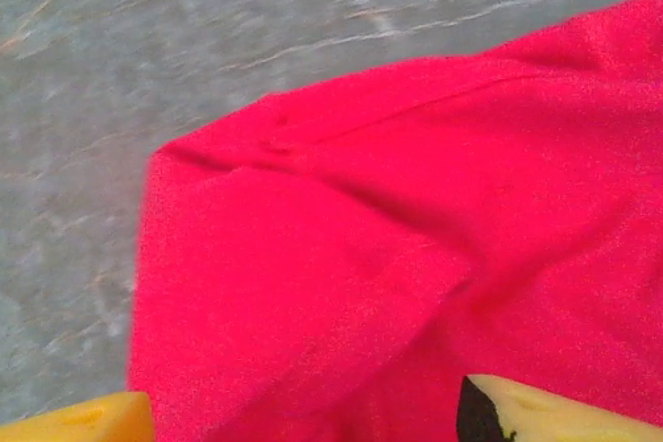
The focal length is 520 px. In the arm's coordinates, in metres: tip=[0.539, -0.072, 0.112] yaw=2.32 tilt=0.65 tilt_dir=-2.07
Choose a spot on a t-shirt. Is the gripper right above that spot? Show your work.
T-shirt: pixel (409, 223)
Going straight down, the gripper lands at: (360, 355)
Error right in the picture: about 0.015 m
Error up in the picture: about 0.043 m
Picture right, in the arm's axes = (cos(yaw), sin(yaw)) = (cos(2.32), sin(2.32)) = (-0.681, 0.732)
Picture up, in the arm's axes = (-sin(yaw), cos(yaw)) = (-0.732, -0.681)
Move = error right * picture right + error up * picture up = 0.015 * (-0.681, 0.732) + 0.043 * (-0.732, -0.681) = (-0.042, -0.018) m
Goal = tip + move = (0.539, -0.072) + (-0.042, -0.018) = (0.497, -0.090) m
Length of the move = sqrt((-0.042)^2 + (-0.018)^2) = 0.046 m
Lined up (within 0.02 m)? 0.046 >= 0.02, so no
